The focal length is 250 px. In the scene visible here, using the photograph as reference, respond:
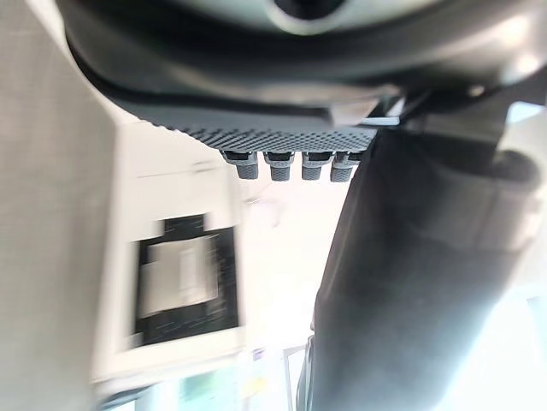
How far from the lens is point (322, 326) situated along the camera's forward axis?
0.065m

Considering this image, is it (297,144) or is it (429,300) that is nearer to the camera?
(429,300)

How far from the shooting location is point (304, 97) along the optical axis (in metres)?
0.048

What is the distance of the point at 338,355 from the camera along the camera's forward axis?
6.1cm

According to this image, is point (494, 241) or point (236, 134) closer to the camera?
point (494, 241)

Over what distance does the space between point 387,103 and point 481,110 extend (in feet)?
0.051

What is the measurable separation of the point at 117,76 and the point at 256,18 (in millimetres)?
29

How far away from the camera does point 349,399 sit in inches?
2.52

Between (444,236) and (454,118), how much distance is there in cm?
2.2

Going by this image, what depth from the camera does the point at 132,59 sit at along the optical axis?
0.148 ft

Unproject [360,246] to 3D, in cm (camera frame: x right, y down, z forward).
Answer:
(1.7, 0.6, 5.8)

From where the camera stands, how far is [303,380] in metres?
0.076

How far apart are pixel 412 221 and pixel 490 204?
13 millimetres

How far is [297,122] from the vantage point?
0.174 ft

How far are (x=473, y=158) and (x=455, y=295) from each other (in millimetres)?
25

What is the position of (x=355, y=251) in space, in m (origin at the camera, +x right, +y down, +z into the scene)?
(0.016, 0.007, 0.058)

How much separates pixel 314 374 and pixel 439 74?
0.072 m

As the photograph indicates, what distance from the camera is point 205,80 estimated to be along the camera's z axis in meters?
0.046

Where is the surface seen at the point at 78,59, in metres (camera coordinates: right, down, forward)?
(-0.039, -0.030, 0.047)

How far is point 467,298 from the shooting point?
0.154 feet
